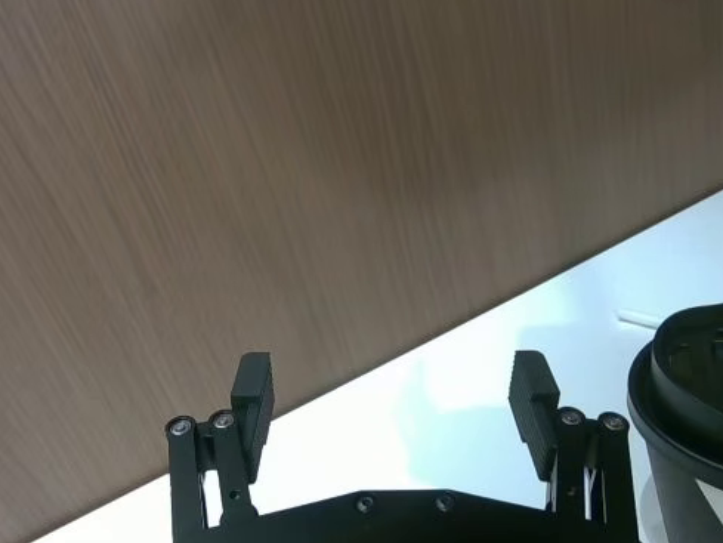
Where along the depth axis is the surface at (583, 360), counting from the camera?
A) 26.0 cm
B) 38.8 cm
B) 38.8 cm

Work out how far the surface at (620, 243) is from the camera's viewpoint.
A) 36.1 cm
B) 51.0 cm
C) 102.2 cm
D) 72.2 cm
B) 51.0 cm

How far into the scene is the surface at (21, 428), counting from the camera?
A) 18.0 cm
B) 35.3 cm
B) 35.3 cm

